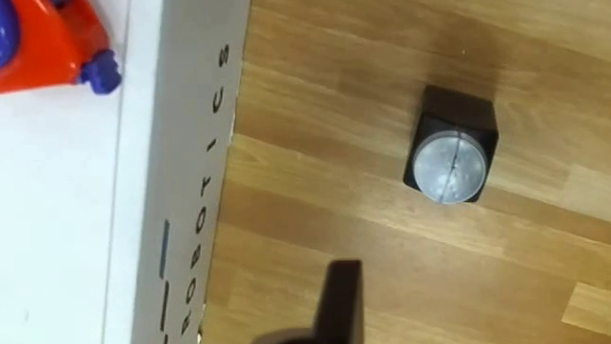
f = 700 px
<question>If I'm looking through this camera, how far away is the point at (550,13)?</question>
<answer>Approximately 31.8 centimetres.</answer>
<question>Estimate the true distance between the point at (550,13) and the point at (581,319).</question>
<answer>Approximately 17.3 centimetres.</answer>
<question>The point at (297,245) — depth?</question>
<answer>Approximately 39.2 centimetres.</answer>
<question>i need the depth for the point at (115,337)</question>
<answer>Approximately 29.9 centimetres.</answer>
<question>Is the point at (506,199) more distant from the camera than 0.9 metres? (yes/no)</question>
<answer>No.</answer>
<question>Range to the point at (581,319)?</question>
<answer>Approximately 37.3 centimetres.</answer>
